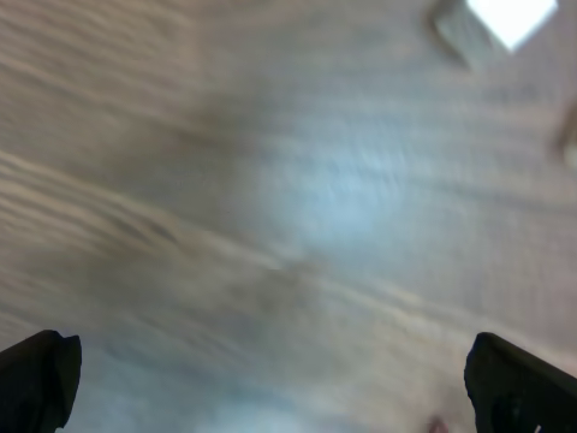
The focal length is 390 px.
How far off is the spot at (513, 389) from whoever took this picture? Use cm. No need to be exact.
8 cm
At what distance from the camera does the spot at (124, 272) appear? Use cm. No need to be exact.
19 cm
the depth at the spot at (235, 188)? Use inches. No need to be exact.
8 in
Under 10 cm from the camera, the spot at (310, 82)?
No
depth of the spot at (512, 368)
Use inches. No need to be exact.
3 in
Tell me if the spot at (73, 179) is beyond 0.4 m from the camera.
No
